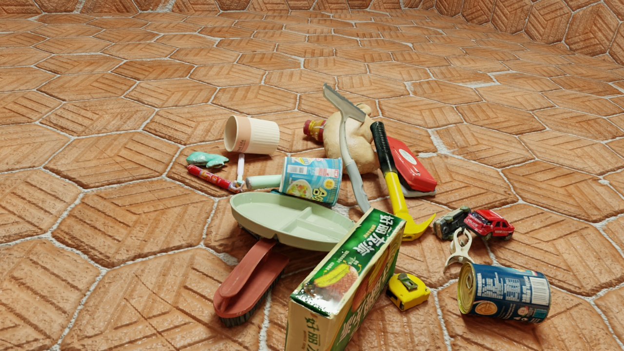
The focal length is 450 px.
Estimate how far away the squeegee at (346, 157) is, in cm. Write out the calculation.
Endpoints: (326, 84), (363, 212)
Actual size ~ 26.4 cm
Apparent size = sqrt((363 - 326)**2 + (212 - 84)**2) = 133 px
Distance from the camera = focal length * actual size / apparent size = 450 * 26.4 / 133 = 89.3 cm
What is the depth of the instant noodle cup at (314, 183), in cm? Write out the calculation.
Endpoints: (280, 181), (341, 181)
Actual size ~ 11.8 cm
Apparent size = 341 - 280 = 61 px
Distance from the camera = focal length * actual size / apparent size = 450 * 11.8 / 61 = 87.0 cm
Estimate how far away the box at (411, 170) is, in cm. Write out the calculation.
Endpoints: (396, 138), (414, 197)
Actual size ~ 13.9 cm
Apparent size = sqrt((414 - 396)**2 + (197 - 138)**2) = 62 px
Distance from the camera = focal length * actual size / apparent size = 450 * 13.9 / 62 = 100.9 cm
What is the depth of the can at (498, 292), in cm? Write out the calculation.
Endpoints: (457, 287), (550, 298)
Actual size ~ 13.8 cm
Apparent size = sqrt((550 - 457)**2 + (298 - 287)**2) = 94 px
Distance from the camera = focal length * actual size / apparent size = 450 * 13.8 / 94 = 66.1 cm
